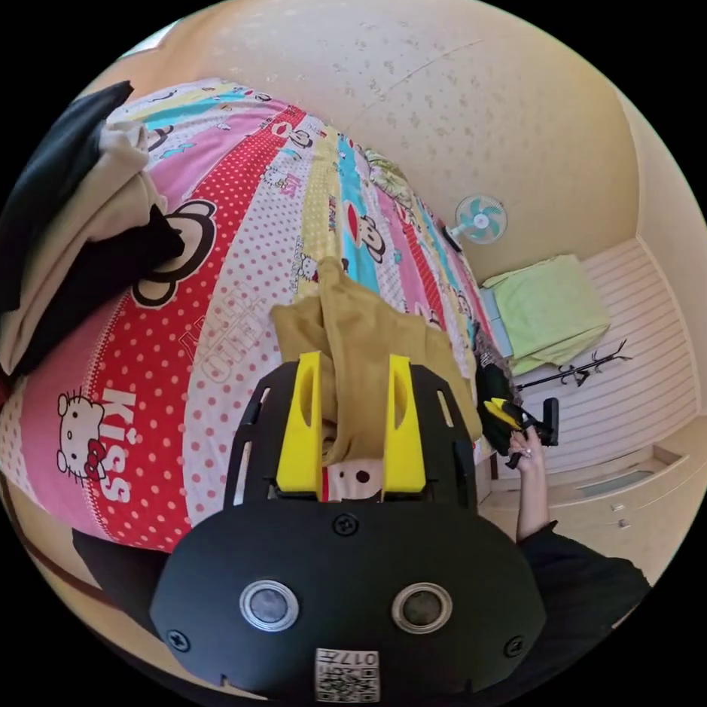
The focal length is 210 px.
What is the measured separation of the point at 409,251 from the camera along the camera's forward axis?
776 mm

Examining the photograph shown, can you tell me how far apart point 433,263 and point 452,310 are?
24.1 centimetres

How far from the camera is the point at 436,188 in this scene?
50.26 inches

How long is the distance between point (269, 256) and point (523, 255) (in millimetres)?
2621

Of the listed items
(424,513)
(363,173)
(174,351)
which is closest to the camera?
(424,513)

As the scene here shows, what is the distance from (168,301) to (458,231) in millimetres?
1846

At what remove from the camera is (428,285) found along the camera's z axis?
76.5 cm

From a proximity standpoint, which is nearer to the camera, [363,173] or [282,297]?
[282,297]

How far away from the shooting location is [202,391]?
0.21 metres

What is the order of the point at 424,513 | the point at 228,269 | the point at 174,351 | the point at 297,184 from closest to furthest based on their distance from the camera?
1. the point at 424,513
2. the point at 174,351
3. the point at 228,269
4. the point at 297,184

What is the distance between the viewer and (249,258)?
0.31 meters

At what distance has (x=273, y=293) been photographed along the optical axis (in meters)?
0.32

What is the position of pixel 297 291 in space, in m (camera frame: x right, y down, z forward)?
(-0.098, -0.108, 0.354)

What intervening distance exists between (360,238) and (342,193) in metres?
0.23

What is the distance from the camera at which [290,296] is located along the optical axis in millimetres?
341

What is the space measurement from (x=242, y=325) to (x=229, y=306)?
0.04 metres

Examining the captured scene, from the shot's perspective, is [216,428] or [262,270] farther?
[262,270]

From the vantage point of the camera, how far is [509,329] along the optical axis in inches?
76.00

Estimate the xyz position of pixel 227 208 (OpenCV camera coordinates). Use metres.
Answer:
(-0.240, -0.278, 0.309)

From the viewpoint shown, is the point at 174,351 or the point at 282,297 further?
the point at 282,297

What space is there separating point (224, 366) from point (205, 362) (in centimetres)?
2.5

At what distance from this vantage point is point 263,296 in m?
0.31

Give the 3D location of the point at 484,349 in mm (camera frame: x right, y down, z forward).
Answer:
(629, -22, 911)
